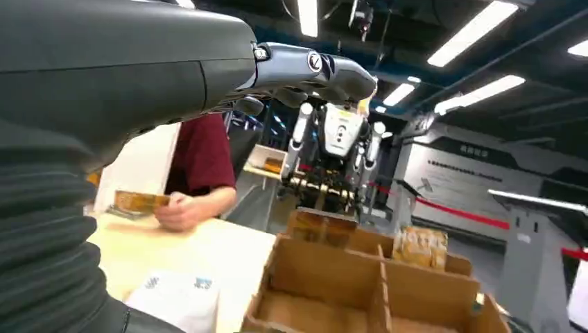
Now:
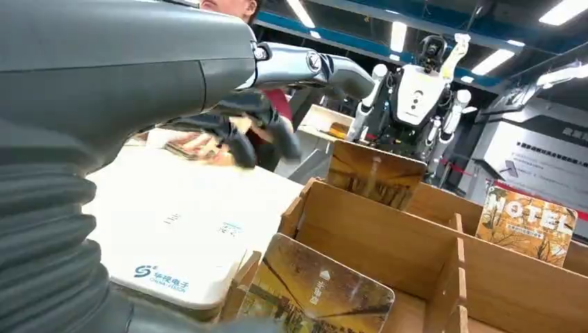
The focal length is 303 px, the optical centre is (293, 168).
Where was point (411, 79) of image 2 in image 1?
[334, 116]
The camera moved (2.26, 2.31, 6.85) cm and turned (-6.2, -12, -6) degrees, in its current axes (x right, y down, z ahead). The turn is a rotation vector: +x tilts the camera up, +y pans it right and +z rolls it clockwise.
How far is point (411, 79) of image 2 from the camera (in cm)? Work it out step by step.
Match in image 1: (334, 116)
Lens distortion: small
With the camera's turn undone = (334, 116) rotated by (6.2, 12, 6) degrees = (411, 86)
Shift in y = 86 - 79 = 7 px, too small to triangulate
Depth ≈ 202.1 cm
